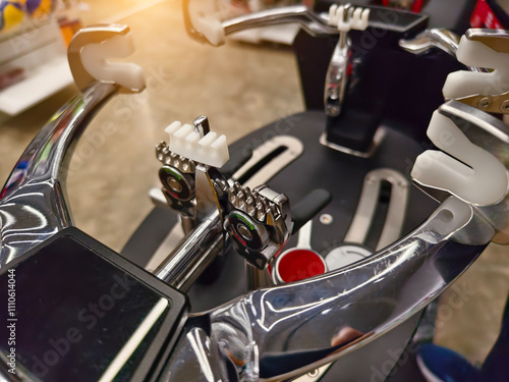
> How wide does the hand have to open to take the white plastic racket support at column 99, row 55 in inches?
approx. 2.2 inches
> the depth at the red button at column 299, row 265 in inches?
approx. 18.3 inches
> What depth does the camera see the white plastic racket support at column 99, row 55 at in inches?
approx. 16.4 inches
